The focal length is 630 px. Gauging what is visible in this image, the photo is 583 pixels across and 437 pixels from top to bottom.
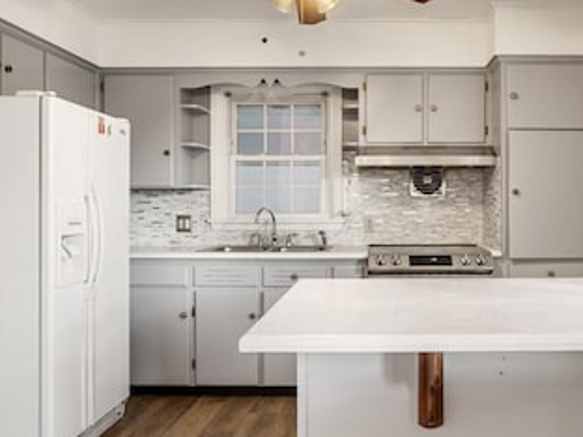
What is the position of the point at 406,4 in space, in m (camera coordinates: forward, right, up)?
(3.92, 0.74, 1.36)

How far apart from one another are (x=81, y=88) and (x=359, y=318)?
3.40m

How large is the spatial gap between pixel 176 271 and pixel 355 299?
263cm

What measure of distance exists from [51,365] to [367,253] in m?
2.08

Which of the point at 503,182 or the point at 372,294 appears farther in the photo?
the point at 503,182

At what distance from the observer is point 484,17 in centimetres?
410

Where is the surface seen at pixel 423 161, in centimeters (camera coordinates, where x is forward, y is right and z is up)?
(421, 91, 39)

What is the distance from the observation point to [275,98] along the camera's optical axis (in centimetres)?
478

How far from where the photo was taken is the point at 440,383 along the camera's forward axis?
153 cm

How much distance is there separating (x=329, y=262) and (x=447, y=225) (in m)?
1.06

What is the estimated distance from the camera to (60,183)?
10.1 ft

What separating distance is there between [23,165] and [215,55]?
1854 millimetres

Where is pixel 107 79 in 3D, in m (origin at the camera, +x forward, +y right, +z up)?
(4.58, -1.24, 0.96)

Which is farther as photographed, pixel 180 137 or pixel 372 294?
pixel 180 137

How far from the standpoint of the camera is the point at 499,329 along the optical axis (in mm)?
1318

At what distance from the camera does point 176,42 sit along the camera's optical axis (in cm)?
449

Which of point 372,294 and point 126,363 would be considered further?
point 126,363

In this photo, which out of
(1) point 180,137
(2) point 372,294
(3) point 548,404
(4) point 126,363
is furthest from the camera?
(1) point 180,137

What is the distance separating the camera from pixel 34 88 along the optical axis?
3.77 metres

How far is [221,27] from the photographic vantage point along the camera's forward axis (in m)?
4.46

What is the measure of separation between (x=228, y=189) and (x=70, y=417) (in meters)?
2.14

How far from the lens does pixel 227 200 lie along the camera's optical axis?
4.85 meters

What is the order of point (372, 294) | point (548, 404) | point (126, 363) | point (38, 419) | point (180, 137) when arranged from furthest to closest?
point (180, 137)
point (126, 363)
point (38, 419)
point (372, 294)
point (548, 404)
